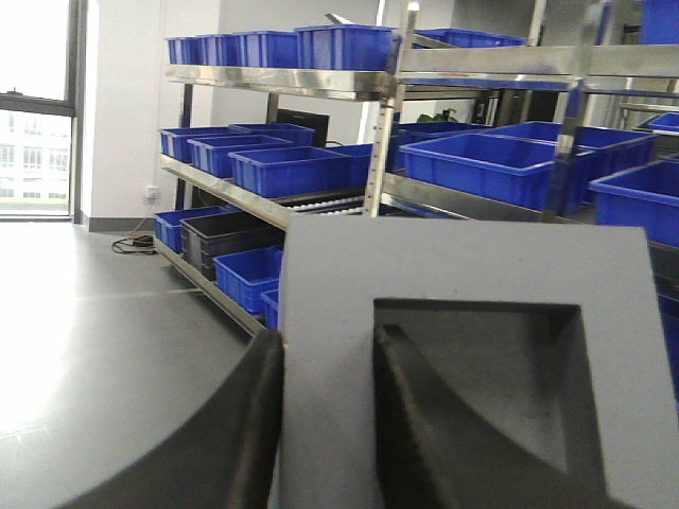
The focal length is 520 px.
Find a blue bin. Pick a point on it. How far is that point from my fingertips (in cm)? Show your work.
Where the fingertips would meet: pixel (331, 361), depth ≈ 12.0 cm
Blue bin: pixel (329, 47), depth ≈ 185.5 cm
Forward = object depth - fingertip depth = 185.5 - 12.0 = 173.5 cm
Right of the fingertips ≈ -0.2 cm
Down from the fingertips ≈ -67.7 cm
Distance = √(forward² + right² + down²) = √(173.5² + (-0.2)² + (-67.7)²) = 186.2 cm
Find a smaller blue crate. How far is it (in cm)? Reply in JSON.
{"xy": [638, 196], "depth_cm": 113.5}
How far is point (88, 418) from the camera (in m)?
1.843
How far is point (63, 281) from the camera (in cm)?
302.0
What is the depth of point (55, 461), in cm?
161.3
